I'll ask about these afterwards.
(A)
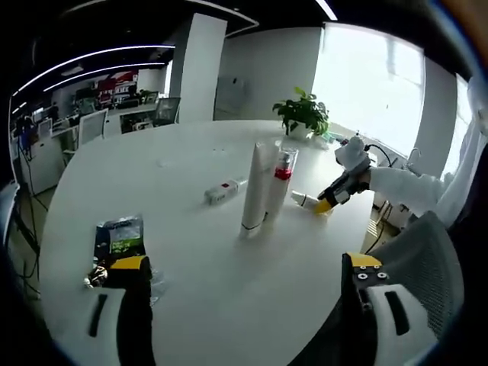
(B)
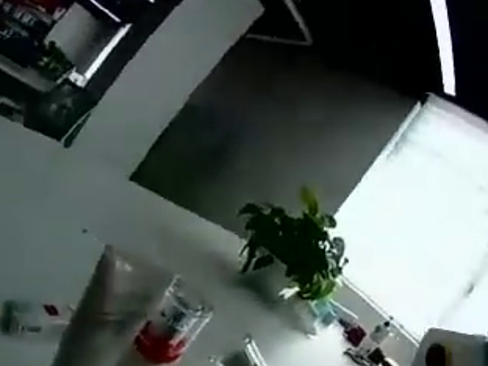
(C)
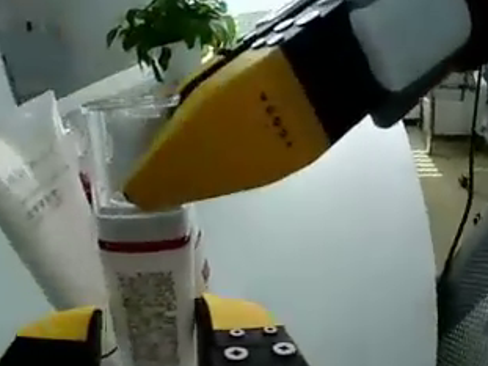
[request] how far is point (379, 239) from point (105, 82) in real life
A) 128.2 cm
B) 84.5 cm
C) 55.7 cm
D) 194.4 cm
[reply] A) 128.2 cm
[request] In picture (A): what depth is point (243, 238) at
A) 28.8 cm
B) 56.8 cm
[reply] A) 28.8 cm
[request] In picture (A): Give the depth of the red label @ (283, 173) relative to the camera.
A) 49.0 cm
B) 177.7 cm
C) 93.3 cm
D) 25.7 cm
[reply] D) 25.7 cm
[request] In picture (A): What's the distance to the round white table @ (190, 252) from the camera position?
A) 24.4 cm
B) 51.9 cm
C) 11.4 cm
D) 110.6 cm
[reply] A) 24.4 cm
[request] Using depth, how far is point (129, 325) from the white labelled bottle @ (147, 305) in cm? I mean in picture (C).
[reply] 1.1 cm
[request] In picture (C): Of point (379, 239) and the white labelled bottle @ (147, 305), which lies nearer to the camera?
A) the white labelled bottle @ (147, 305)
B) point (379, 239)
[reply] A) the white labelled bottle @ (147, 305)
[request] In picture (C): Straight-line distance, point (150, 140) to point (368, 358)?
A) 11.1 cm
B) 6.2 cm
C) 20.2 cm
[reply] C) 20.2 cm
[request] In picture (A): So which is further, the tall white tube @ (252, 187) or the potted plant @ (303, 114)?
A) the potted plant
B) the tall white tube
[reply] A) the potted plant
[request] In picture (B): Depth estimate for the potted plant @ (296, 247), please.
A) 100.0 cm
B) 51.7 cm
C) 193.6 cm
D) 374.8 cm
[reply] A) 100.0 cm
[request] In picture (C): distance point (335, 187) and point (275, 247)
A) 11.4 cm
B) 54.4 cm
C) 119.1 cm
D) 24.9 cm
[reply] A) 11.4 cm
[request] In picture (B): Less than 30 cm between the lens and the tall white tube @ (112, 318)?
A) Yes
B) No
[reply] A) Yes
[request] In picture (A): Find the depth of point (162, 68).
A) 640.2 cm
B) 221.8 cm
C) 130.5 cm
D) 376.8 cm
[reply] D) 376.8 cm
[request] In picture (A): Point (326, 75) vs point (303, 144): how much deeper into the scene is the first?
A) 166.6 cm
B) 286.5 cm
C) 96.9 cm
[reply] C) 96.9 cm
